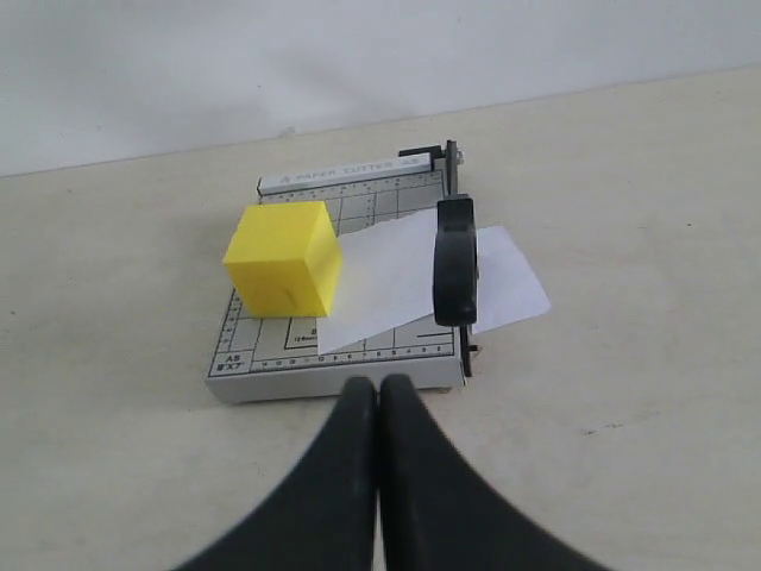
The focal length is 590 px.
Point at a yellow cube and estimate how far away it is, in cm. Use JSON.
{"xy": [283, 258], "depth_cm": 39.0}
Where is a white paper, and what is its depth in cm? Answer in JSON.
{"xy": [384, 292], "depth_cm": 43.2}
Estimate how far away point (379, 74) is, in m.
0.632
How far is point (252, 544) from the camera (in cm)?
6.5
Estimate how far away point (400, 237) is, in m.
0.471
